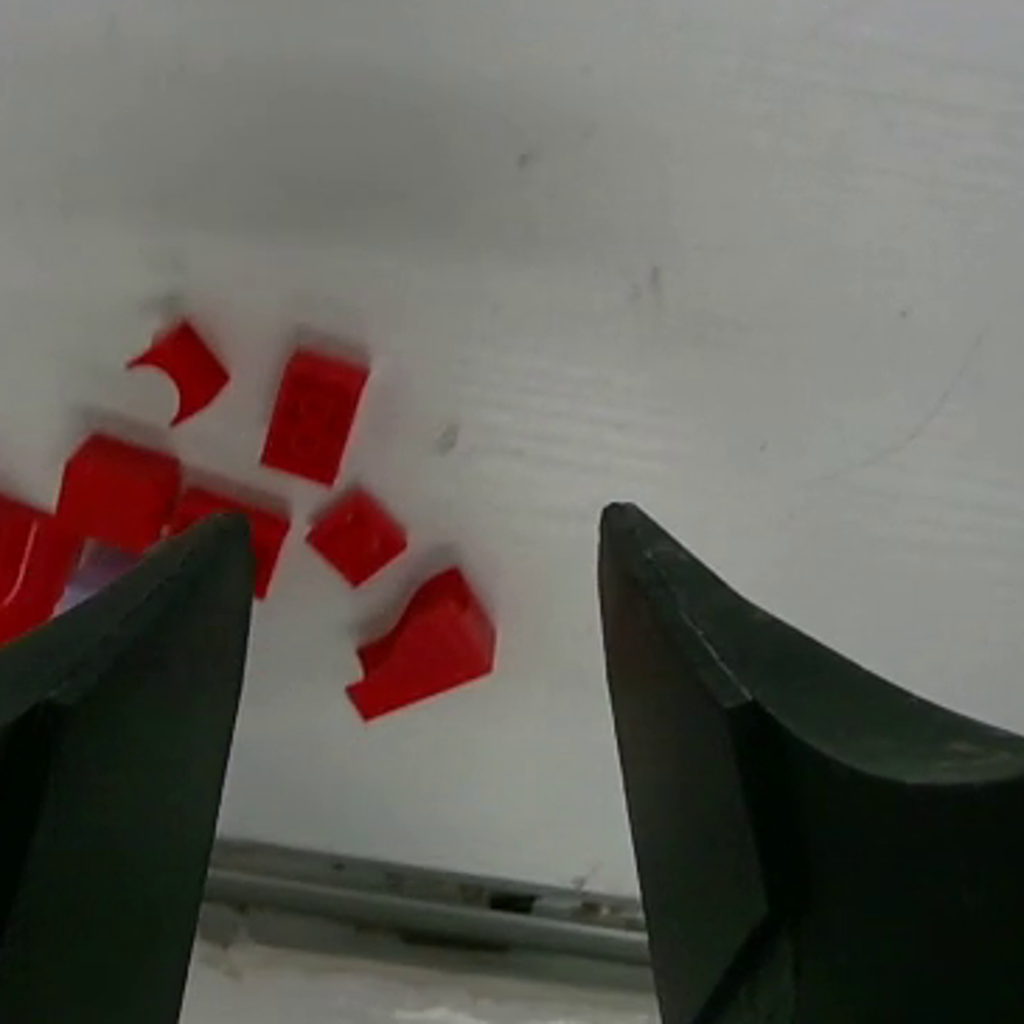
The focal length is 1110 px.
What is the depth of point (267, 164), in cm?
21.6
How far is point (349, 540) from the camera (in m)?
0.239
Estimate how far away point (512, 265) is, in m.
0.219
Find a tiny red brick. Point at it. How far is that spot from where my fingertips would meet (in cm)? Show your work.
Where the fingertips would meet: pixel (423, 530), depth: about 14.9 cm
Tiny red brick: pixel (354, 534), depth: about 23.9 cm
Ahead = object depth - fingertip depth = 23.9 - 14.9 = 9.0 cm
Right of the fingertips: about -1.8 cm
Down from the fingertips: about 1.3 cm
Distance = sqrt(ahead^2 + right^2 + down^2) = sqrt(9.0^2 + (-1.8)^2 + 1.3^2) = 9.3 cm
